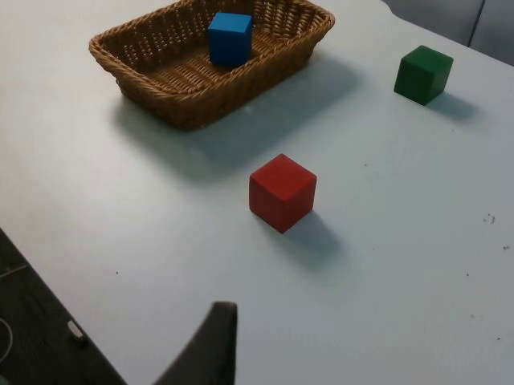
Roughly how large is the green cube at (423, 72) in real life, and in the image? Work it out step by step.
Physical size ≈ 6.8 cm
Edges: (412, 99), (433, 50)
Apparent size = √((433 − 412)² + (99 − 50)²) = 53 px
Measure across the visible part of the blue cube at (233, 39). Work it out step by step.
Physical size ≈ 5.6 cm
Edges: (209, 39), (250, 39)
Apparent size = 250 − 209 = 41 px
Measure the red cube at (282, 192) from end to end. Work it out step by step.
Physical size ≈ 7.3 cm
Edges: (254, 171), (308, 212)
Apparent size = √((308 − 254)² + (212 − 171)²) = 68 px
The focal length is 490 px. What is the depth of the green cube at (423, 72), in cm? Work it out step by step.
Distance from the camera = focal length × physical size / apparent size = 490 × 6.8 / 53 = 62.9 cm
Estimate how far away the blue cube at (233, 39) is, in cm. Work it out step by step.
Distance from the camera = focal length × physical size / apparent size = 490 × 5.6 / 41 = 66.9 cm
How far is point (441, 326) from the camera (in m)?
0.433
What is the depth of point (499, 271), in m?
0.473
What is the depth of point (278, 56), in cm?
61.2
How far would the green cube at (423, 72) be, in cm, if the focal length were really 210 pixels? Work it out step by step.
Distance from the camera = focal length × physical size / apparent size = 210 × 6.8 / 53 = 26.9 cm
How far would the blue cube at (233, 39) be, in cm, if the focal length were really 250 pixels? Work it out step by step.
Distance from the camera = focal length × physical size / apparent size = 250 × 5.6 / 41 = 34.1 cm
